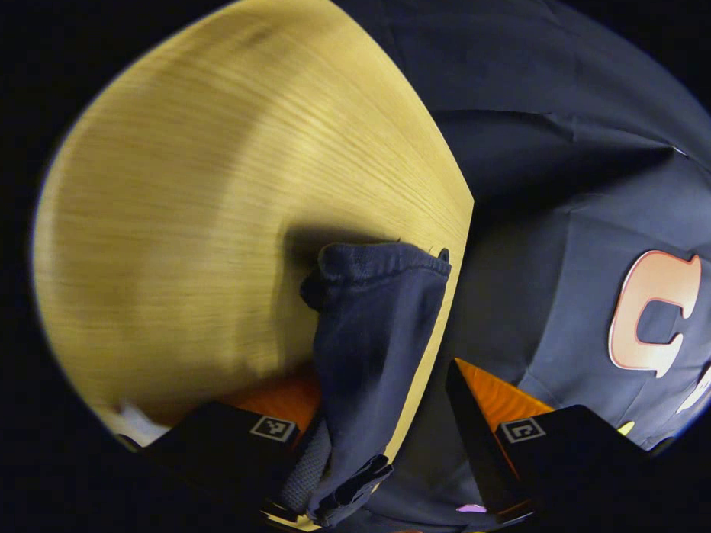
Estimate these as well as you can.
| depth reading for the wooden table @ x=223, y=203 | 77 mm. |
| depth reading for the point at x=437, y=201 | 253 mm. |
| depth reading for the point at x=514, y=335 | 346 mm. |
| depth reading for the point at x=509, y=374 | 343 mm. |
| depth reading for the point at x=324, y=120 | 99 mm. |
